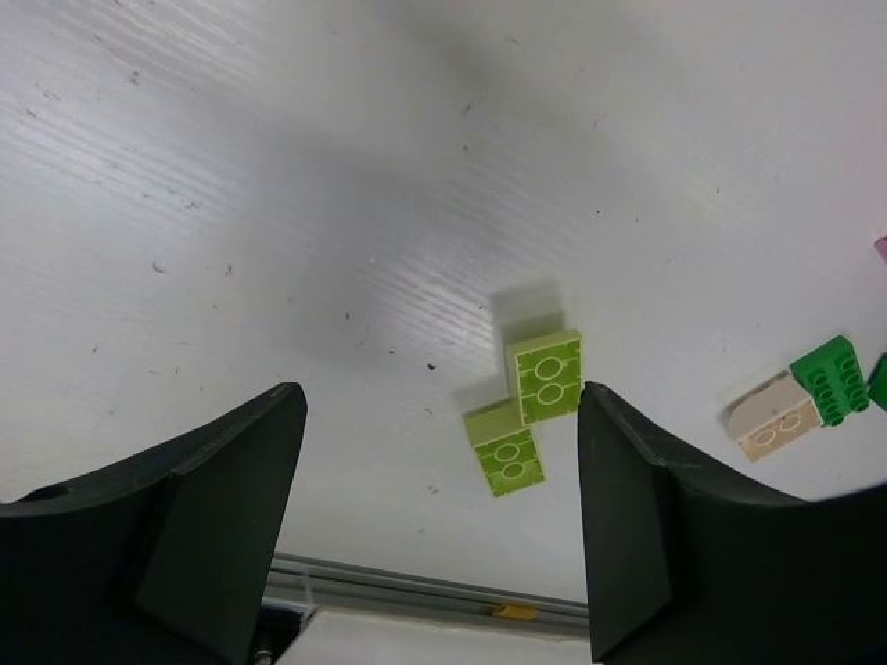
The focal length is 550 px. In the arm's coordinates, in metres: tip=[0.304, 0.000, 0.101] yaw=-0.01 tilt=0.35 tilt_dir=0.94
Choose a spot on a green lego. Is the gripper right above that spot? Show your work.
Green lego: pixel (829, 374)
Going straight down, the gripper lands at: (384, 256)
Gap right in the image ≈ 0.248 m
Gap up in the image ≈ -0.092 m
Image right, in the arm's axes = (cos(yaw), sin(yaw)) = (cos(-0.01), sin(-0.01)) = (1.000, -0.010)
Image up, in the arm's axes = (-sin(yaw), cos(yaw)) = (0.010, 1.000)
Move = gap right · image right + gap up · image up = 0.248 · (1.000, -0.010) + (-0.092) · (0.010, 1.000) = (0.247, -0.094) m
Target = tip + move = (0.304, 0.000) + (0.247, -0.094) = (0.551, -0.094) m
Distance to move = √(0.247² + (-0.094)²) = 0.264 m
Lined up (within 0.02 m)? 0.264 ≥ 0.02, so no
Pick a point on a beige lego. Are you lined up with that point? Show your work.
Beige lego: pixel (774, 414)
Going straight down, the gripper lands at: (384, 256)
Gap right in the image ≈ 0.213 m
Gap up in the image ≈ -0.110 m
Image right, in the arm's axes = (cos(yaw), sin(yaw)) = (cos(-0.01), sin(-0.01)) = (1.000, -0.010)
Image up, in the arm's axes = (-sin(yaw), cos(yaw)) = (0.010, 1.000)
Move = gap right · image right + gap up · image up = 0.213 · (1.000, -0.010) + (-0.110) · (0.010, 1.000) = (0.212, -0.112) m
Target = tip + move = (0.304, 0.000) + (0.212, -0.112) = (0.516, -0.112) m
Distance to move = √(0.212² + (-0.112)²) = 0.240 m
Lined up (within 0.02 m)? 0.240 ≥ 0.02, so no
